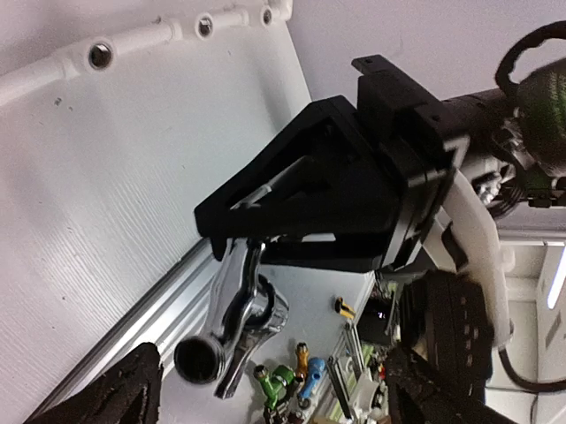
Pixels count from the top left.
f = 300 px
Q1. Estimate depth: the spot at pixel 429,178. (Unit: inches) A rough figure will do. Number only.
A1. 4

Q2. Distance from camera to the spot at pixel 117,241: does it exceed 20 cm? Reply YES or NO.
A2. YES

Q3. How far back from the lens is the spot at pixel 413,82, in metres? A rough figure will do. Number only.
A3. 0.10

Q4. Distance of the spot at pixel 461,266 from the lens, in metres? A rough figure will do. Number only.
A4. 0.10

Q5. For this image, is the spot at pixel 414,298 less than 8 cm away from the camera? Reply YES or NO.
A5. NO

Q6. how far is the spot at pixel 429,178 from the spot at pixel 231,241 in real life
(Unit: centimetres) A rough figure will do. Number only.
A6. 8

